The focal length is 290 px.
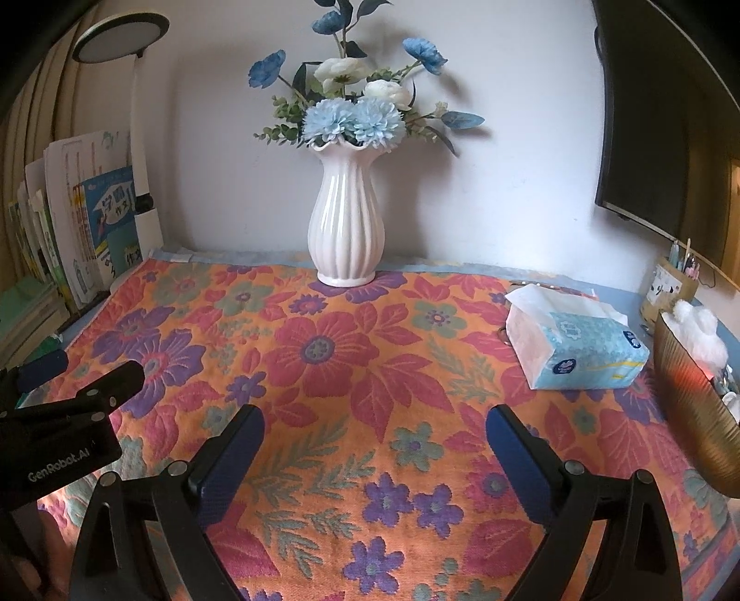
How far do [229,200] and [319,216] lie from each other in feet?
0.716

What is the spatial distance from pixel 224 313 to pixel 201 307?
0.136 ft

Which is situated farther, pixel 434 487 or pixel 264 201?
pixel 264 201

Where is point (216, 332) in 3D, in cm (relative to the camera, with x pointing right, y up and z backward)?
(-15.5, -0.5, -25.0)

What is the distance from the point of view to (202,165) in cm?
35.1

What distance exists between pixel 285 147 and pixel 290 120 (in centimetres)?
6.3

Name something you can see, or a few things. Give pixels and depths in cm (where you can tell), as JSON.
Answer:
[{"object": "flowered cloth", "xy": [352, 370], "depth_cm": 22.1}, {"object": "gold ribbed basket", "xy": [694, 407]}, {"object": "pen holder", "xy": [671, 287]}]

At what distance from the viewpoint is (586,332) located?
0.587 feet

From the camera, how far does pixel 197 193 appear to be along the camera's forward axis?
0.380 m

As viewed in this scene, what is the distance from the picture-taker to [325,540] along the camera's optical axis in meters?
0.114

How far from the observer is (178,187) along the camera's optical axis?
0.369 metres

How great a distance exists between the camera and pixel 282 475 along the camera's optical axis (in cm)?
14.4

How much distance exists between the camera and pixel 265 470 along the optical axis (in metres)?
0.145

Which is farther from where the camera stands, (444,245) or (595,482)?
(444,245)

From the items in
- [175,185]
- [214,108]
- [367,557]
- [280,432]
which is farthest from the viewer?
[175,185]

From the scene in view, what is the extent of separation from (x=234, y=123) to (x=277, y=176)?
123 mm

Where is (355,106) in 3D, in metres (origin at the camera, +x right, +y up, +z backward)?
(-0.018, 0.220, -0.220)

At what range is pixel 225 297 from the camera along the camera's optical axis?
302 millimetres
